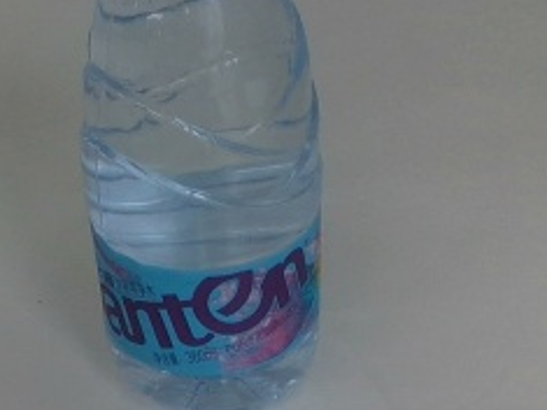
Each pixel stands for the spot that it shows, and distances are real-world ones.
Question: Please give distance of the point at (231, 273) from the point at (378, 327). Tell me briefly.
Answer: Best guess: 0.091 m.

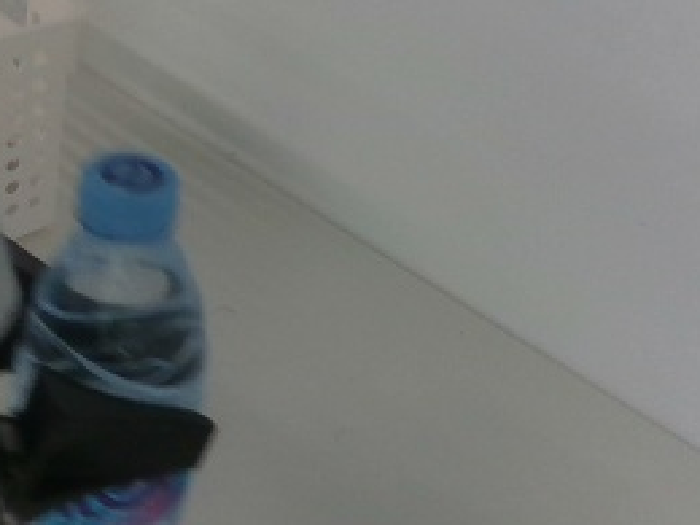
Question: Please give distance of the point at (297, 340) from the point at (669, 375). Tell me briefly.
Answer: Best guess: 0.209 m.

